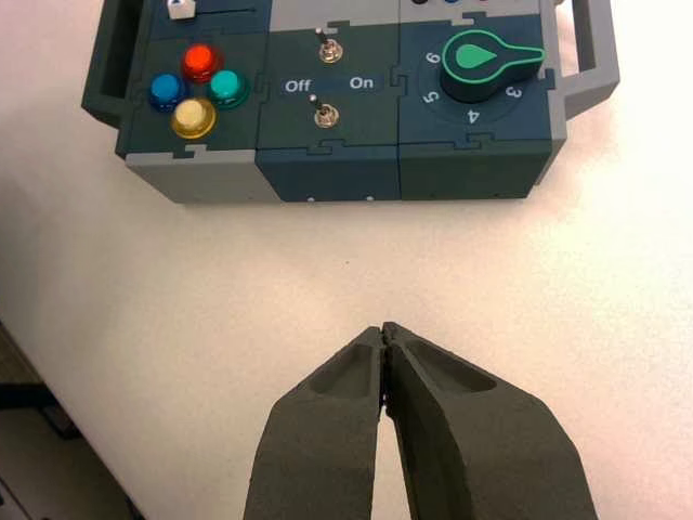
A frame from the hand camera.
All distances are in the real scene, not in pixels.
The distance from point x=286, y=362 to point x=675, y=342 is 11 inches.
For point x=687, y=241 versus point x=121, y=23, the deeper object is point x=121, y=23.
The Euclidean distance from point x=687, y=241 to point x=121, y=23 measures 19 inches.
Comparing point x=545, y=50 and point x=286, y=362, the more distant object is point x=286, y=362.
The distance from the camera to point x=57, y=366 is 16 inches.
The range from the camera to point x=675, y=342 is 12 inches.
